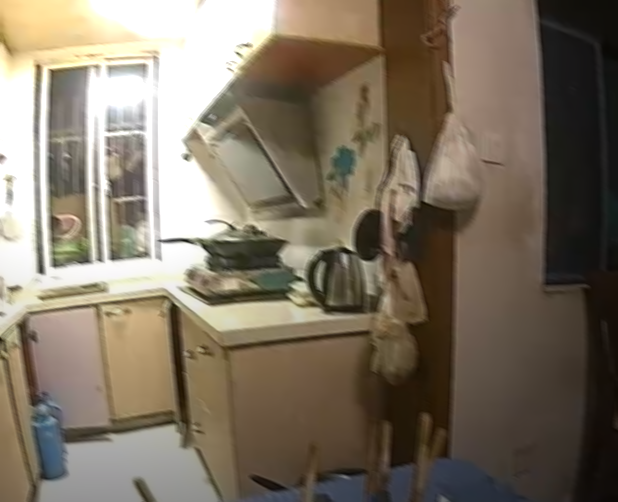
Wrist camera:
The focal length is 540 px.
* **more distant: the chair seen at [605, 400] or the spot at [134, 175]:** The spot at [134, 175].
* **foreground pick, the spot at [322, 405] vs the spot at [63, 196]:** The spot at [322, 405].
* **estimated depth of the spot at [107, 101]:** 3.25 meters.
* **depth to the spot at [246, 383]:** 1.53 meters.
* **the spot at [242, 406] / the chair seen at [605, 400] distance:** 1.22 meters.
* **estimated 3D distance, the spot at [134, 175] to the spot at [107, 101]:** 0.54 meters.
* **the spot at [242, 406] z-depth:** 1.53 meters.
